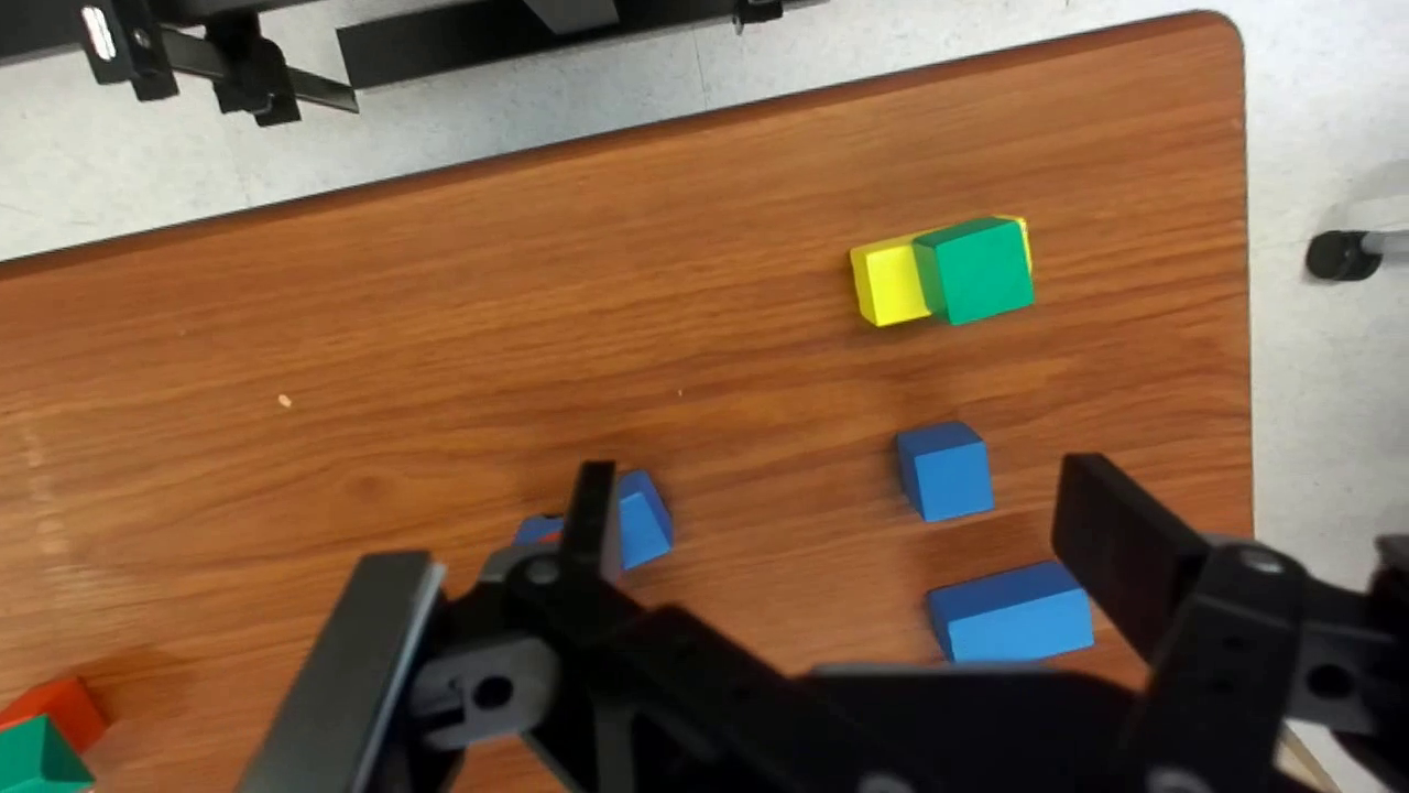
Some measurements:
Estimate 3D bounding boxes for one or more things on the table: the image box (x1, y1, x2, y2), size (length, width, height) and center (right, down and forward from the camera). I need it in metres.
blue block: [896, 422, 994, 522]; [0.033, 0.032, 0.026]; [0.099, 0.030, 0.340] m

